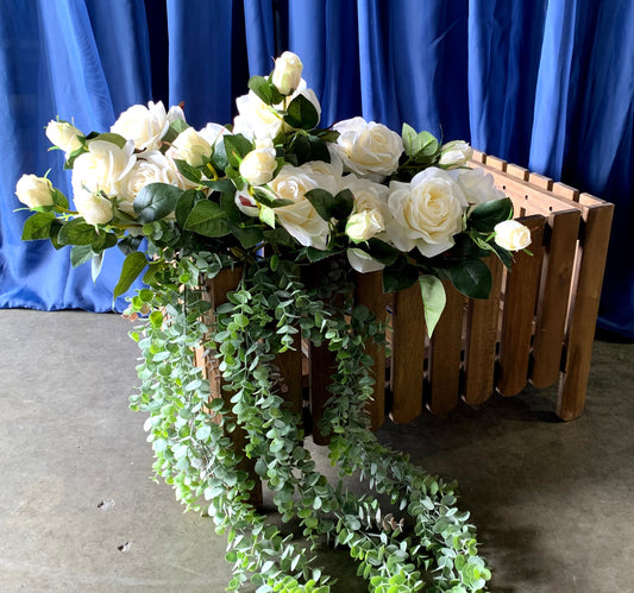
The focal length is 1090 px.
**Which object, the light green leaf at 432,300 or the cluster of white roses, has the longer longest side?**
The cluster of white roses.

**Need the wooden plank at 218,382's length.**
About 0.30 m.

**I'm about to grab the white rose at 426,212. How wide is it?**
About 0.11 m.

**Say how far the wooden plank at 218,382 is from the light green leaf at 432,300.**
About 0.32 m.

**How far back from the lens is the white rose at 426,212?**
About 1.31 m.

